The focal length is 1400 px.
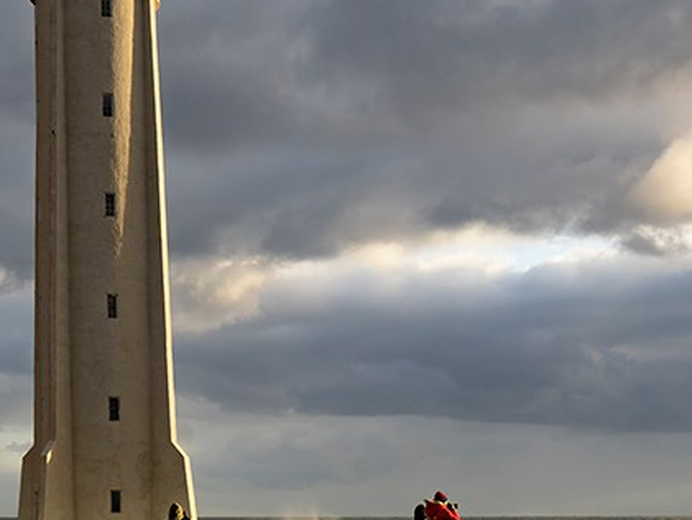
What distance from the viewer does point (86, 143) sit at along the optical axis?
139ft

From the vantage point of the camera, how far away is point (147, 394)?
41826mm

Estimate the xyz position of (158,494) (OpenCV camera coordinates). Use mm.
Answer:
(-5546, 6953, 41622)

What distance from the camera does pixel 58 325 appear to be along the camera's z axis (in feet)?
135

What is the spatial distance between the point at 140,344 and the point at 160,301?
4.60 ft

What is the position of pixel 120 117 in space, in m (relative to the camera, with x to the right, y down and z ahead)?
(-6.80, -4.29, 42.76)

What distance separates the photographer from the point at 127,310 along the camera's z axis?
41.9 m

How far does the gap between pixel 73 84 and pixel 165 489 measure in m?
12.4

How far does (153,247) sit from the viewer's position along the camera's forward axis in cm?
4239

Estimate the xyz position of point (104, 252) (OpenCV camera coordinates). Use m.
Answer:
(-7.17, -0.21, 41.93)

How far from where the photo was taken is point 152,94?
43.4m

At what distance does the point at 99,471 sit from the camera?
41438 millimetres

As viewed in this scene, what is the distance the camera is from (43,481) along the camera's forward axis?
40.7 meters

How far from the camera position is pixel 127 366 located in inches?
1639

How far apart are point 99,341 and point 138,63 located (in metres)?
8.73
